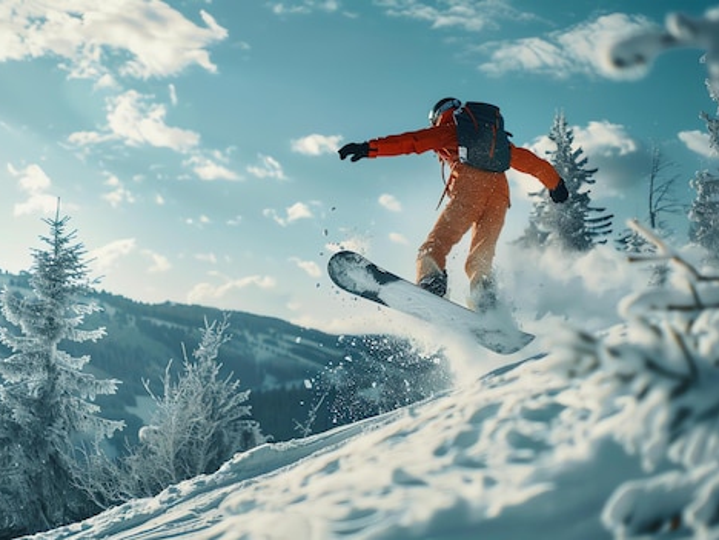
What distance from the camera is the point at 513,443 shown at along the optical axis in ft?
8.79

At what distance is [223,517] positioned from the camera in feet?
11.2

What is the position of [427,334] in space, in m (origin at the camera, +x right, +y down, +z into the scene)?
(0.89, 0.84, 8.81)

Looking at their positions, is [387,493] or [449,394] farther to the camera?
[449,394]

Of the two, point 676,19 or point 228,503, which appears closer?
point 676,19

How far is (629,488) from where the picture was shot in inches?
66.5

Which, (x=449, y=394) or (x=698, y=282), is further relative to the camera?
(x=449, y=394)

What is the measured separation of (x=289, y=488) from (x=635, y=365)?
2269 mm

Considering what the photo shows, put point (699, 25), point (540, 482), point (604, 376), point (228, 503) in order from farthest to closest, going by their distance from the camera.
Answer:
1. point (228, 503)
2. point (540, 482)
3. point (604, 376)
4. point (699, 25)

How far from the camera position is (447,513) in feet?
7.63

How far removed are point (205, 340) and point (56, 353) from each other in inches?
154

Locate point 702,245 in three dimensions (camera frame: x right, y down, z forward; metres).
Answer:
(10.82, -0.78, 21.30)

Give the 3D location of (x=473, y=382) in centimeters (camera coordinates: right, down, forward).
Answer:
(69, 68, 409)

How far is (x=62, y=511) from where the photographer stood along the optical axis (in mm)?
16933

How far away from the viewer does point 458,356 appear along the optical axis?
26.1 ft

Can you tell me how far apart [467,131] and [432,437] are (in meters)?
4.20

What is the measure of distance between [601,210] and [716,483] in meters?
23.4

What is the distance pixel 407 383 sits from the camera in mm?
23267

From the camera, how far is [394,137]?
21.9ft

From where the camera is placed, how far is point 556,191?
747 cm

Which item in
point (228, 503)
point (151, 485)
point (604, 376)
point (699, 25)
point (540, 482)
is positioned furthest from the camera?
point (151, 485)

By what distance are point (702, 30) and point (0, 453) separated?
62.1ft

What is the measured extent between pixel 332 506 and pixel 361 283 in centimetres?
430
